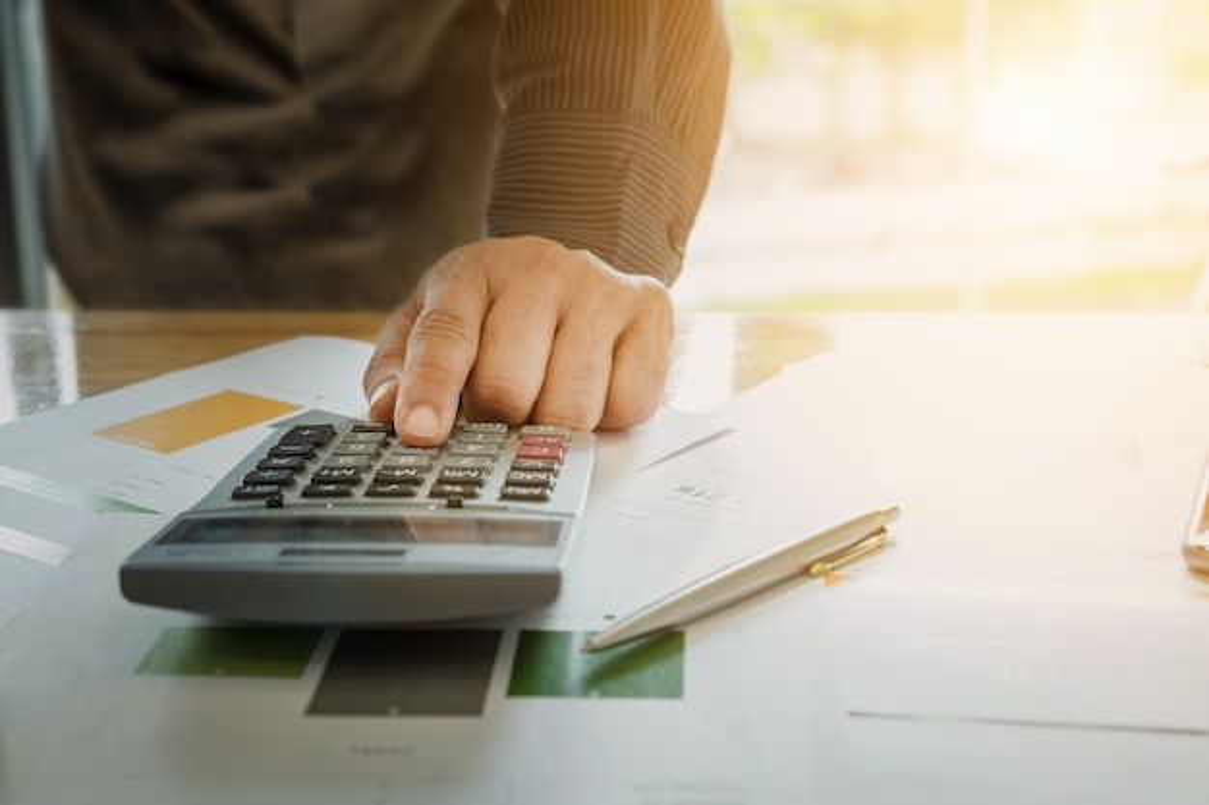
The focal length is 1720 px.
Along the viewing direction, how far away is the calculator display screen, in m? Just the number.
0.508
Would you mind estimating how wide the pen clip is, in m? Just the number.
0.004
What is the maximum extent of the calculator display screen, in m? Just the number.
0.119
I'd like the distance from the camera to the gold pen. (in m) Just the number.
0.518
